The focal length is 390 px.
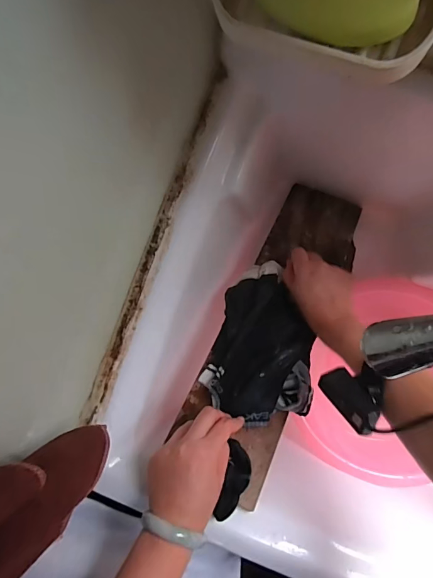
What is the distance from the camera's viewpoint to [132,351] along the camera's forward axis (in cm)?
46.9

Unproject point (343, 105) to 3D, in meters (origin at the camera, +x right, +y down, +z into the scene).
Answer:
(0.183, -0.265, 0.542)

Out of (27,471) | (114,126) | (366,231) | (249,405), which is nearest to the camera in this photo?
(27,471)

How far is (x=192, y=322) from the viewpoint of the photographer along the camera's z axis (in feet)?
1.86

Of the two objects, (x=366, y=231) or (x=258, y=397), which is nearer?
(x=258, y=397)

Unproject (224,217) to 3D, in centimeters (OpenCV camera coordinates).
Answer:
(1.1, -9.8, 53.0)

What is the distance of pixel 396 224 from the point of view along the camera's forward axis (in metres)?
0.63

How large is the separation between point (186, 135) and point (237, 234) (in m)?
0.21

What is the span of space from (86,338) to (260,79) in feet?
1.17

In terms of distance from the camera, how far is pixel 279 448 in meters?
0.59

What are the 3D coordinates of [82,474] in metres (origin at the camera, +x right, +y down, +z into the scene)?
(-0.114, 0.158, 0.343)

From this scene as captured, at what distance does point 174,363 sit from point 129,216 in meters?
0.21

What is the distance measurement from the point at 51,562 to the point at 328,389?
1.212 ft

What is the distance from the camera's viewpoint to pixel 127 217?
42.6cm

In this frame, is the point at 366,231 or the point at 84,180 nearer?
the point at 84,180

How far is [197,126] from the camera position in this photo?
44.3 cm

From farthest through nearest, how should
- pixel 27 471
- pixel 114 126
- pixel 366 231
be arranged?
pixel 366 231
pixel 114 126
pixel 27 471

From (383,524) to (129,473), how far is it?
32.2 cm

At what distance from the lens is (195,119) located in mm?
435

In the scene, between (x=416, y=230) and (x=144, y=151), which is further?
(x=416, y=230)

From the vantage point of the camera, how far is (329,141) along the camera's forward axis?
1.954 feet

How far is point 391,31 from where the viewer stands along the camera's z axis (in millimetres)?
215

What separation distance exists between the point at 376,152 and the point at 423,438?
41.7 centimetres
